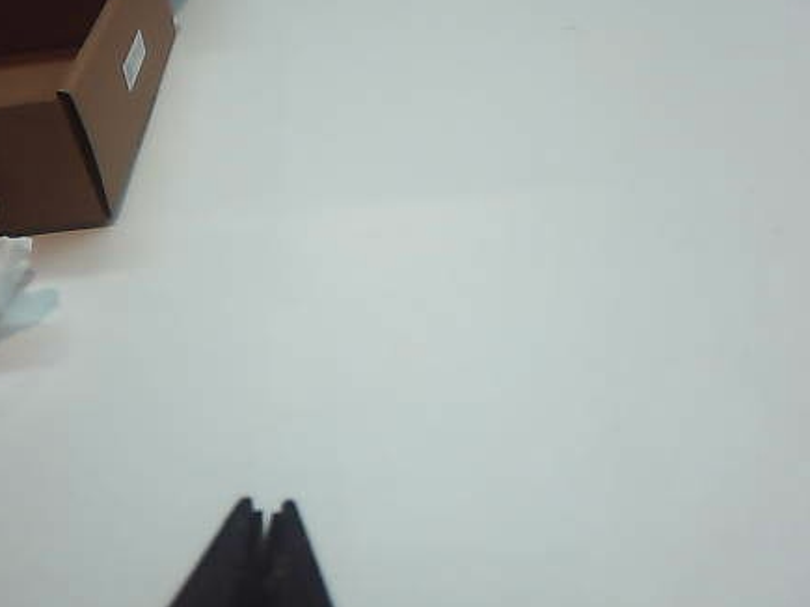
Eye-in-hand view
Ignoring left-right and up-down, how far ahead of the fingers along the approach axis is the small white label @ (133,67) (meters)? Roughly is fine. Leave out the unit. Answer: 0.31
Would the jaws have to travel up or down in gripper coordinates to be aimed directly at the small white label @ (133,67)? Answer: down
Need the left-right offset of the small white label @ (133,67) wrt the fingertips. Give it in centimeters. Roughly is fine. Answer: left: 10
